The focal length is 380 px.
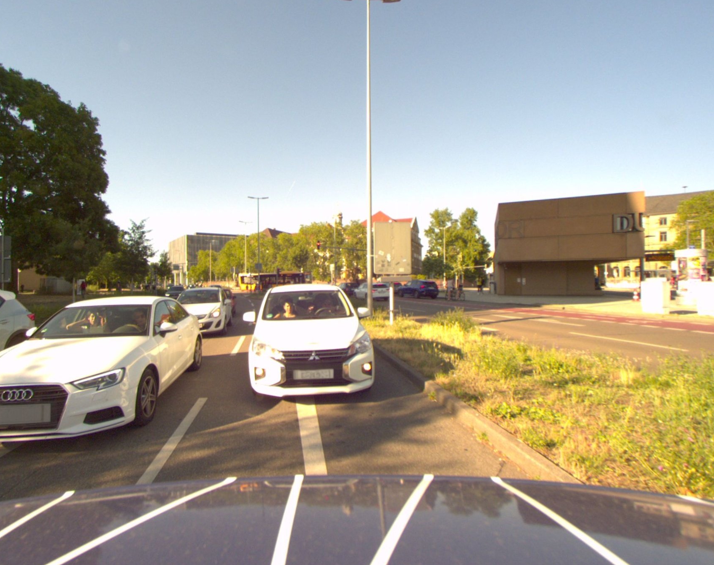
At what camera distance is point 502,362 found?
250 inches

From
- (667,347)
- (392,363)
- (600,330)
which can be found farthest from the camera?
(600,330)

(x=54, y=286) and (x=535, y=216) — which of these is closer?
(x=535, y=216)

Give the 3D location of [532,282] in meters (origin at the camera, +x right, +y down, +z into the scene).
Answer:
(14.53, 0.01, 35.50)

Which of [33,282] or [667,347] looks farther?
[33,282]

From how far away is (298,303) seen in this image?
5896 millimetres

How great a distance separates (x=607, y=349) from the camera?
387 inches

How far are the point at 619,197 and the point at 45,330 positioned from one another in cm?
3510

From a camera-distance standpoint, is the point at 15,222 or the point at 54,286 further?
the point at 54,286

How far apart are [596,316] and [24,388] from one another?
63.8 feet

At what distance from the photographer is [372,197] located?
14183mm

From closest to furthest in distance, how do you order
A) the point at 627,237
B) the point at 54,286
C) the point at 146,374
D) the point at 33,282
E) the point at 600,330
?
the point at 146,374
the point at 600,330
the point at 627,237
the point at 54,286
the point at 33,282

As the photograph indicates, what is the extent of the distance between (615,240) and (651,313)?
14529mm

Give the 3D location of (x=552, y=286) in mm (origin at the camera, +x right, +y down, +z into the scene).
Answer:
(15951, 357, 35077)

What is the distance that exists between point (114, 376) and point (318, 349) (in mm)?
2262

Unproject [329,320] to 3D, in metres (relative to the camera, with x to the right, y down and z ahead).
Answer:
(-0.52, 0.65, 6.44)

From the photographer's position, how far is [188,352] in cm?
592

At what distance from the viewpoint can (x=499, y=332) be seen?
515 inches

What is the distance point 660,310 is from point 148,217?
109 ft

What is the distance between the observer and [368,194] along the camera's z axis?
14305 mm

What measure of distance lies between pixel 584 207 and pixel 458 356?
91.8 ft

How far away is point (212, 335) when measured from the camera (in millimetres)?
10422

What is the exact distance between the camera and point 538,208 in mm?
32063
